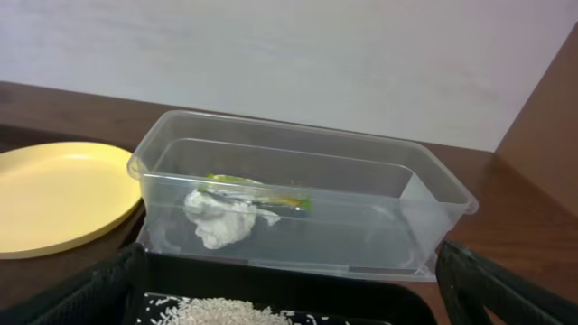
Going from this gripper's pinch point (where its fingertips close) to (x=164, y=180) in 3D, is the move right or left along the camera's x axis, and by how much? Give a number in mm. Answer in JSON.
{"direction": "left", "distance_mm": 100}

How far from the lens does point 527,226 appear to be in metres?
0.436

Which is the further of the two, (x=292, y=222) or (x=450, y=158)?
(x=450, y=158)

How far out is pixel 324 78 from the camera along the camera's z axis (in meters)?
0.579

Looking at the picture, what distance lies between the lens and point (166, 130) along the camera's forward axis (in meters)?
0.309

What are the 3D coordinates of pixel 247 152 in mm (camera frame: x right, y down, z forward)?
(-47, -11, 356)

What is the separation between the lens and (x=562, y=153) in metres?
0.527

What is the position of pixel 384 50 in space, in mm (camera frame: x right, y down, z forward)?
(186, -211, 554)

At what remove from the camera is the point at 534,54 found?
56.6cm

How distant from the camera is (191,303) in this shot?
24.7 centimetres

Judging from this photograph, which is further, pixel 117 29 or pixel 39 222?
pixel 117 29

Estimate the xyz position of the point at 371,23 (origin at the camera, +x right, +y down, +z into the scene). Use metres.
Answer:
(0.155, -0.252, 0.530)

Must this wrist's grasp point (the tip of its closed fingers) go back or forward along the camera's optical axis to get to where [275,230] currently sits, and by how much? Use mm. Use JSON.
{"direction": "forward", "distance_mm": 184}

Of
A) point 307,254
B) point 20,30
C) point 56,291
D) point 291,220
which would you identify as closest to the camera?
point 56,291

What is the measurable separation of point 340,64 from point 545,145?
424mm

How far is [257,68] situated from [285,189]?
38.4cm

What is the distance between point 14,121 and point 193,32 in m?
0.315

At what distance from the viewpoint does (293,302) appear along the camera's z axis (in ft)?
0.839

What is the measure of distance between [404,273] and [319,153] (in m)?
0.165

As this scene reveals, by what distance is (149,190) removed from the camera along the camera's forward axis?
249 mm

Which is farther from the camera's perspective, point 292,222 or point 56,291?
point 292,222

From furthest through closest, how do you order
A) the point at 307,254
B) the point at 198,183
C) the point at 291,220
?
the point at 307,254
the point at 291,220
the point at 198,183

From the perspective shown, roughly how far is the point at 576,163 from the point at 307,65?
50.1 cm

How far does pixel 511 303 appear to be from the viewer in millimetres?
60

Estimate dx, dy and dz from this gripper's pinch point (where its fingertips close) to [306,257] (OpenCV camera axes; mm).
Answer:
(21, 63, 201)

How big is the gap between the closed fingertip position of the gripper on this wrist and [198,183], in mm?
166

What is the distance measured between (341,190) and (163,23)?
0.428 meters
